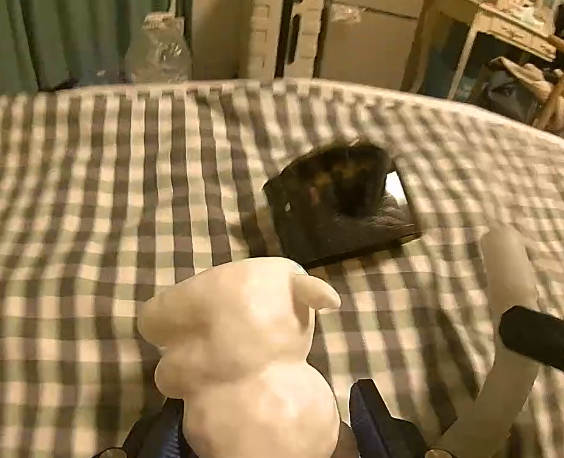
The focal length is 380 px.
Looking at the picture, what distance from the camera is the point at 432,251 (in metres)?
0.198

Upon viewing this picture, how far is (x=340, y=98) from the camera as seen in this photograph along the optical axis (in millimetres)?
277

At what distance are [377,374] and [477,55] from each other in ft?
5.602

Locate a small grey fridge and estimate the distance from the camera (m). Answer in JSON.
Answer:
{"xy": [373, 21], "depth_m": 1.312}

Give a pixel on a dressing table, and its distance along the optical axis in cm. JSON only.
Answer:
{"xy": [501, 18], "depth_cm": 123.8}

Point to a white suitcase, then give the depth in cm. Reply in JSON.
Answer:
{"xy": [282, 28], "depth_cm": 128.9}

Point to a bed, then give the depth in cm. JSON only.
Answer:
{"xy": [44, 216], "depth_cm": 18.3}

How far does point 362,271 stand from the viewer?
7.17 inches

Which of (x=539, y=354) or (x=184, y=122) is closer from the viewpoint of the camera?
(x=539, y=354)

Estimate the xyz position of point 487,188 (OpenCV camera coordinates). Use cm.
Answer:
(14.1, -3.3, 23.3)

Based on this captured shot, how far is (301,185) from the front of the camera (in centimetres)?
16.6

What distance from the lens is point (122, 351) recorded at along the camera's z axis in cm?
13.7

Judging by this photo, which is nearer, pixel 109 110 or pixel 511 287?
pixel 511 287

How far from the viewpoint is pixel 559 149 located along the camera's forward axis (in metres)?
0.317

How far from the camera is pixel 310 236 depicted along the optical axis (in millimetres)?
165

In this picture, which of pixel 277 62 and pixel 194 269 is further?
pixel 277 62

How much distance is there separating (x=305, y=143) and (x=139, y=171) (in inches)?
4.20

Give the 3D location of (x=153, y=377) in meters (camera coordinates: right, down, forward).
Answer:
(-0.051, 0.057, 0.133)

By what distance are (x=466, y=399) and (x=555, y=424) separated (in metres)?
0.060

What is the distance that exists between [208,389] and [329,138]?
19.4 cm

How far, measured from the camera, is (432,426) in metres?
0.134
